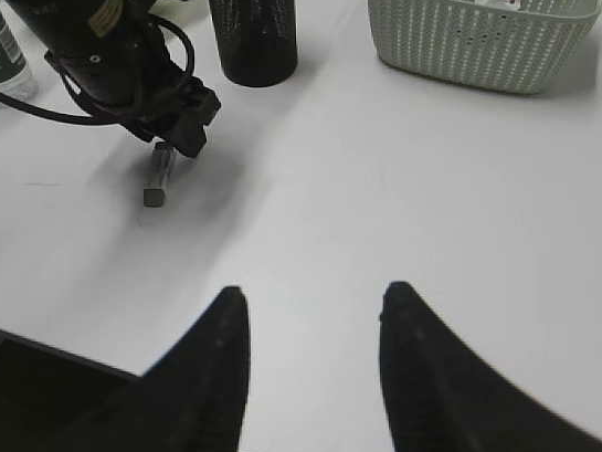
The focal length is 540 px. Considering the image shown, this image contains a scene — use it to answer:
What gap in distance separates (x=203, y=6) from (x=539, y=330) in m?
0.472

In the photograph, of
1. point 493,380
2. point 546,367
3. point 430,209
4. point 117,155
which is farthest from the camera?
point 117,155

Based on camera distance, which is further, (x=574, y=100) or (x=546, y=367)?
(x=574, y=100)

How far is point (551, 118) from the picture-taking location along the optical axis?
46.9 centimetres

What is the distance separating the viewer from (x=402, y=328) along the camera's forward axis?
0.098 metres

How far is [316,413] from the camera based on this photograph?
1.071 ft

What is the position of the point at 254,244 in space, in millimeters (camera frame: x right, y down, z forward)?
(-34, 14, 402)

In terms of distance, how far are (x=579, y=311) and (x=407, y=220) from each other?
0.431 ft

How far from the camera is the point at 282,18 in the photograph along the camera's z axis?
18.69 inches

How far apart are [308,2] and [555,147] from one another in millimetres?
311

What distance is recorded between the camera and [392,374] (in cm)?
10.7

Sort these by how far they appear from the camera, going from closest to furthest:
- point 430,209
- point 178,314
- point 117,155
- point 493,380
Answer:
point 493,380 → point 178,314 → point 430,209 → point 117,155

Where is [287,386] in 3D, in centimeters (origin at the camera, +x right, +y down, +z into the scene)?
(-0.8, 9.9, 33.7)

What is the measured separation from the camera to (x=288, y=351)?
0.350 meters

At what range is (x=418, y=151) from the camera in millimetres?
452

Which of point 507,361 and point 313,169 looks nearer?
point 507,361

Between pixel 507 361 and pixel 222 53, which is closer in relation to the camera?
pixel 507 361

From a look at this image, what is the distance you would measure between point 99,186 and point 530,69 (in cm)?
37.3

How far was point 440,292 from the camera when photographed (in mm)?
370

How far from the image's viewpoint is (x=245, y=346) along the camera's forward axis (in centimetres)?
11.4

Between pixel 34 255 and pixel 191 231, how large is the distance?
113 millimetres

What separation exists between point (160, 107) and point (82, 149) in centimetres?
13.7

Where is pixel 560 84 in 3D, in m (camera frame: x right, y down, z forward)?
(0.241, -0.131, 0.496)
